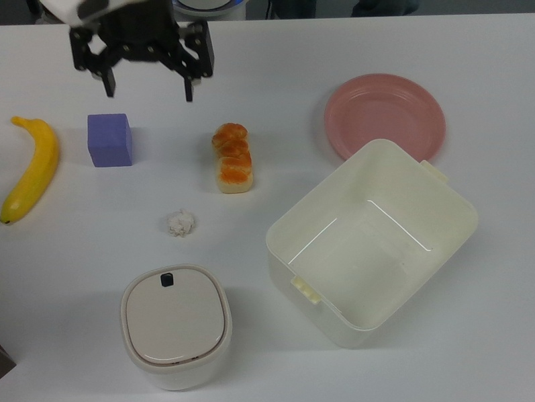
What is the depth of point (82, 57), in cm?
64.7
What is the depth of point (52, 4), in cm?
50.9
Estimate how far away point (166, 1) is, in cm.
57.3
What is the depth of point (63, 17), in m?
0.511
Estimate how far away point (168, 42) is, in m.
0.622
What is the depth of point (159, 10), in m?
0.570
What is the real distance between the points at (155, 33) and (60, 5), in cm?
10.6
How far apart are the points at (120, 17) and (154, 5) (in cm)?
3.5
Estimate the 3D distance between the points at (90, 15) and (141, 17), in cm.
5.8
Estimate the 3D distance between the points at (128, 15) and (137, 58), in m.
0.088
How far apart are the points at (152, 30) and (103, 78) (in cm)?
12.0
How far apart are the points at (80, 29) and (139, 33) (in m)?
0.079
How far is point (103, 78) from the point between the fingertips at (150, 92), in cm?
5.9
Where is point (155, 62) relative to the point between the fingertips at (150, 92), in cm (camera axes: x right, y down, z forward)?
1.6, -1.7, -6.2
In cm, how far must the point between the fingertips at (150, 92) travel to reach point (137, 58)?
6.8
